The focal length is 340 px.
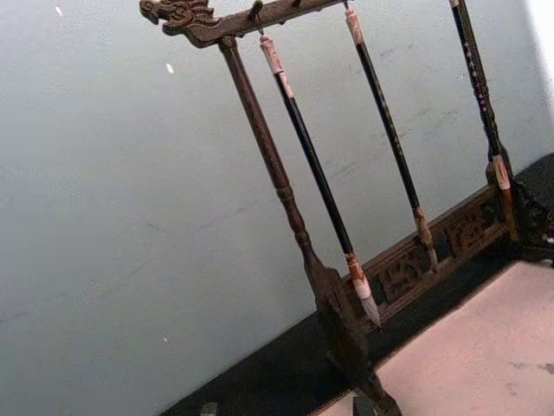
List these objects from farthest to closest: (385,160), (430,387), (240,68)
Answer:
(385,160) → (430,387) → (240,68)

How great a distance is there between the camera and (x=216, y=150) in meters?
0.40

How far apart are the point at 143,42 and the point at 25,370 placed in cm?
38.1

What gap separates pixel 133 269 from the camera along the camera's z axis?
393mm

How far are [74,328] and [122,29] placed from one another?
1.080 ft

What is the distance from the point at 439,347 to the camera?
30.6 cm

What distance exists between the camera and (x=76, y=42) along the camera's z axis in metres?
0.33

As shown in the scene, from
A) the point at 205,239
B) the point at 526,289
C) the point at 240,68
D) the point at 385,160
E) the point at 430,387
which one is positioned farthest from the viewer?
the point at 385,160

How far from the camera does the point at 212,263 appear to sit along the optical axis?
1.386 ft

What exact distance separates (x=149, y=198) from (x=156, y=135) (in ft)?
0.23

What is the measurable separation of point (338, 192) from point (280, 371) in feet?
0.76

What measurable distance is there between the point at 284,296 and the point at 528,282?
276mm

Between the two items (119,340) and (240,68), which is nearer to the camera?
(240,68)

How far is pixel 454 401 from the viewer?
263 mm

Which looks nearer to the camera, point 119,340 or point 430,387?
point 430,387

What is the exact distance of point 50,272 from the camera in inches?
14.37

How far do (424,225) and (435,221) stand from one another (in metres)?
0.04

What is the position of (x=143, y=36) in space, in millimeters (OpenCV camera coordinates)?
(-140, -172, 350)

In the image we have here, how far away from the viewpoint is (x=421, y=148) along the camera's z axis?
49.3 centimetres

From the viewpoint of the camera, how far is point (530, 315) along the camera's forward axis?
30.6cm

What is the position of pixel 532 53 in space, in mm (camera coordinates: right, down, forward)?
(399, -234, 530)

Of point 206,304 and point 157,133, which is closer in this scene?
point 157,133

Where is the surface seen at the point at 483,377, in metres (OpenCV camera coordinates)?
(0.165, 0.141, 0.272)
